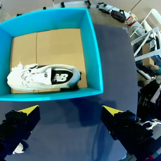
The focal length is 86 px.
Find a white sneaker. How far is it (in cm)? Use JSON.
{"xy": [45, 77], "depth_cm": 25.2}
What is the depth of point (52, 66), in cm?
26.2
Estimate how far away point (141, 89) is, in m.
1.04
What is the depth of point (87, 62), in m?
0.33
